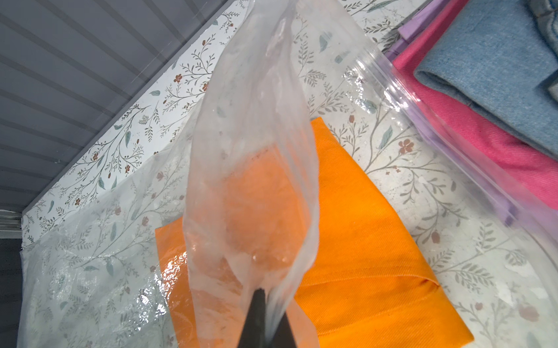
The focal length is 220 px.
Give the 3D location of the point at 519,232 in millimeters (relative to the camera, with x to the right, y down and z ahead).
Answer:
(215, 49, 215)

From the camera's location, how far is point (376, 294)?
20.6 centimetres

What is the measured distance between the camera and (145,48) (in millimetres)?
424

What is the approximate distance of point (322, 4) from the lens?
1.116 ft

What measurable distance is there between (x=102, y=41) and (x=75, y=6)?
5.5 centimetres

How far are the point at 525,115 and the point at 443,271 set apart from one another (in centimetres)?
14.0

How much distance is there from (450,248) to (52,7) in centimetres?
59.7

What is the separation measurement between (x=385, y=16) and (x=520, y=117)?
20.5cm

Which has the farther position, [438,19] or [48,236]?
[48,236]

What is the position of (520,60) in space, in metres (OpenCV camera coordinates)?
(0.189, -0.084, 0.188)

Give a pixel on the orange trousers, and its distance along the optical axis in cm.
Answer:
(360,251), 21.8 cm

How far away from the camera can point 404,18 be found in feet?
0.975

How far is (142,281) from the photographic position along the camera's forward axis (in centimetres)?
33.4

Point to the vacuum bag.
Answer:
(250, 113)

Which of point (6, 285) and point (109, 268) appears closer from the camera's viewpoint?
point (109, 268)

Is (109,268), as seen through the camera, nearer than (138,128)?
Yes

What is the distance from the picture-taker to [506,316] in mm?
205

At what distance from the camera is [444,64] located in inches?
7.95

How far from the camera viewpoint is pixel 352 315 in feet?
0.687
